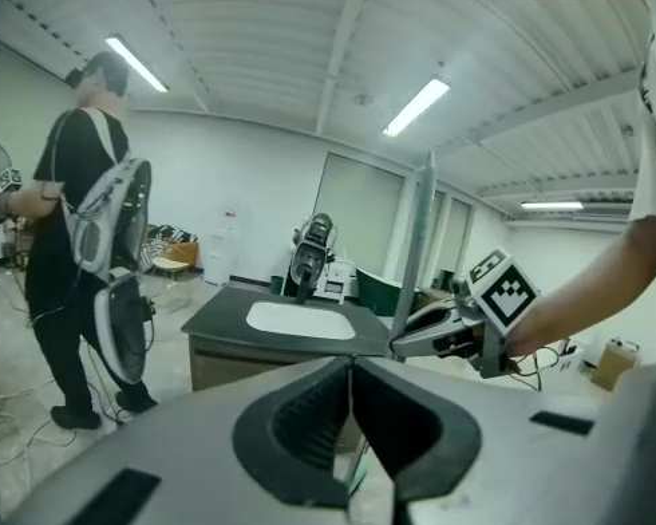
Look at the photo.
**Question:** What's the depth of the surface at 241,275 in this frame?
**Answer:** 10.9 feet

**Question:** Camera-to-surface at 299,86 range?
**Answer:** 6.6 feet

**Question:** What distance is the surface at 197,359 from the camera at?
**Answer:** 1.9 feet

